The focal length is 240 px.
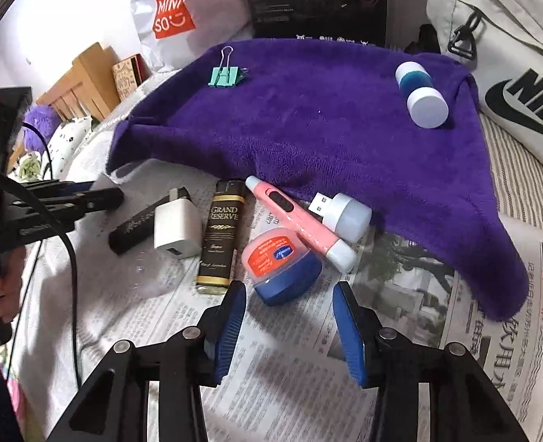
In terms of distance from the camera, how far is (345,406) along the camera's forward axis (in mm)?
89

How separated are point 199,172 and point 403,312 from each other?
18.0 centimetres

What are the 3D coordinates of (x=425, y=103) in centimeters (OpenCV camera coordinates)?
(12.3, -9.7, 14.7)

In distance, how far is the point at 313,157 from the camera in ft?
0.41

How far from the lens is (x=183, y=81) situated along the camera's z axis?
25.6 cm

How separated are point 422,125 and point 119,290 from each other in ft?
0.92

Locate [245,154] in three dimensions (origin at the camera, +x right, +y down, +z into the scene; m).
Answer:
(-0.016, -0.041, 0.145)

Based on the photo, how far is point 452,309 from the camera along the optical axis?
10.1 centimetres

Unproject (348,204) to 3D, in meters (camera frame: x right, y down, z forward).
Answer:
(0.041, -0.009, 0.123)

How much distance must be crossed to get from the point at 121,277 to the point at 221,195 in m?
0.10

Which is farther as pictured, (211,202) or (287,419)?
(211,202)

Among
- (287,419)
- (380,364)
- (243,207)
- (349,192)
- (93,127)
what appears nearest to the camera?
(380,364)

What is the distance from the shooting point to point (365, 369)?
5.8cm

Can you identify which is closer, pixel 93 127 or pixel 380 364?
pixel 380 364

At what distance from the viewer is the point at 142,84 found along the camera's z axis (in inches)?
14.84

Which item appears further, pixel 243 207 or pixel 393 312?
pixel 243 207

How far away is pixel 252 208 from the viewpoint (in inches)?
6.38

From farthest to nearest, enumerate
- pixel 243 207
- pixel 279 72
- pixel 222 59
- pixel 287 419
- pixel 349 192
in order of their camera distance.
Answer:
pixel 222 59, pixel 279 72, pixel 243 207, pixel 349 192, pixel 287 419

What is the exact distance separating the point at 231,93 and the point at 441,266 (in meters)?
0.26

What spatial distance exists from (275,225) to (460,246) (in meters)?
0.11

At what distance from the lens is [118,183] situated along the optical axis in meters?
0.21

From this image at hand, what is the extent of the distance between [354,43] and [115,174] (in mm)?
311

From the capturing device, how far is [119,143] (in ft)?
0.65
